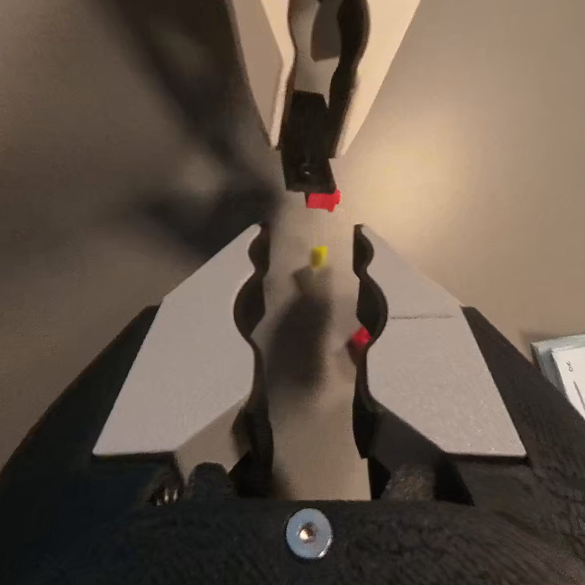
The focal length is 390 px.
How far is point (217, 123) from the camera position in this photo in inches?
6.78

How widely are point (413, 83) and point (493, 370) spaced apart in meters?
0.183

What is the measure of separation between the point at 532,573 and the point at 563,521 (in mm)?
12

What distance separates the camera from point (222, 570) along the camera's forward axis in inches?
1.98

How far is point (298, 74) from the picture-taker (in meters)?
0.189

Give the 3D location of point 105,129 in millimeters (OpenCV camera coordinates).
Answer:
(-77, -69, 162)

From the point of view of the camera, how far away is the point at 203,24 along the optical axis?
0.185m

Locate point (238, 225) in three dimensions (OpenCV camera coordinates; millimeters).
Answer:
(-22, -29, 162)

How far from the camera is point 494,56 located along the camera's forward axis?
0.219 metres

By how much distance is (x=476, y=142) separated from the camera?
0.198m

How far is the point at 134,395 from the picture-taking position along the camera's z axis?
0.252 ft

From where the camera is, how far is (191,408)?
0.074 m

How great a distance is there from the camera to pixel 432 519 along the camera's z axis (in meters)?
0.053

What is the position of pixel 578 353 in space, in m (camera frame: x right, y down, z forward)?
(0.126, 0.025, 0.167)
